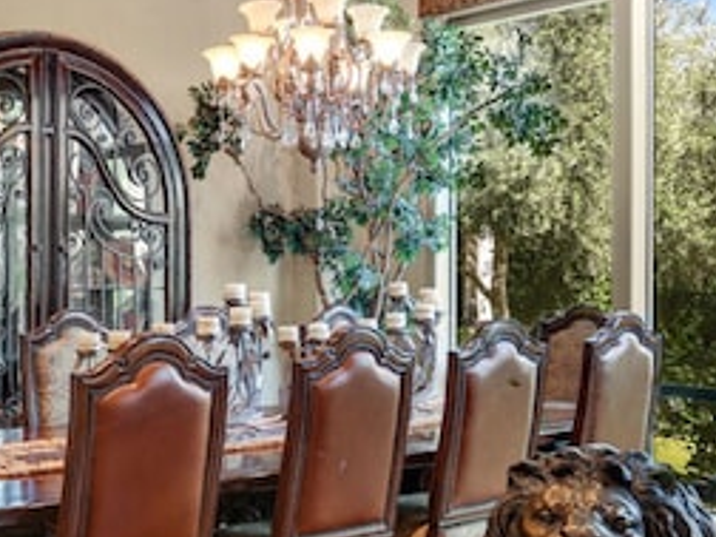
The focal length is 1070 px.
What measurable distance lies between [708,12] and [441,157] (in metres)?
1.39

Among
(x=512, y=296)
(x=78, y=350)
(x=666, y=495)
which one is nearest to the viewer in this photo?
(x=666, y=495)

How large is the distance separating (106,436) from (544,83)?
3807 mm

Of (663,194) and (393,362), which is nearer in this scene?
(393,362)

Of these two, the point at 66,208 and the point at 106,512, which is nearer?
the point at 106,512

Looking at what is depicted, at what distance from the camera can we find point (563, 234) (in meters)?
5.97

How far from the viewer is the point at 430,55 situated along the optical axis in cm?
571

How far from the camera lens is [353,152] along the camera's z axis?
5.75 m

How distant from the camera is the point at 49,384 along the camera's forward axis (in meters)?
3.98

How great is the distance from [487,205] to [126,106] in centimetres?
216

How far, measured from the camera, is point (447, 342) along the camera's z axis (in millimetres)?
6529

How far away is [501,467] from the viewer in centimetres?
357

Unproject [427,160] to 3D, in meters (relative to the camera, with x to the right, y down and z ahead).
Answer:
(0.34, -0.56, 5.82)

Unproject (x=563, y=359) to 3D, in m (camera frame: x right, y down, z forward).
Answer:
(0.88, 0.40, 4.94)

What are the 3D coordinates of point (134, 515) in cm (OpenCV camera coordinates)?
(-54, 60, 252)

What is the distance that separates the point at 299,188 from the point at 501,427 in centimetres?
337

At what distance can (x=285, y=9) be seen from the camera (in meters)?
4.10

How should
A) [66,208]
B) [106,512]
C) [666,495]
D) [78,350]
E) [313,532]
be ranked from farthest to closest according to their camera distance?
[66,208]
[78,350]
[313,532]
[106,512]
[666,495]

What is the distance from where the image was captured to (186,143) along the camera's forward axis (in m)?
5.79

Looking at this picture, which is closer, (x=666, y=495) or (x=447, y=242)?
(x=666, y=495)

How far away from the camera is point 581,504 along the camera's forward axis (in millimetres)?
1779

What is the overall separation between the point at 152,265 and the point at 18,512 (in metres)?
3.14

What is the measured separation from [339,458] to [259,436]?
671mm
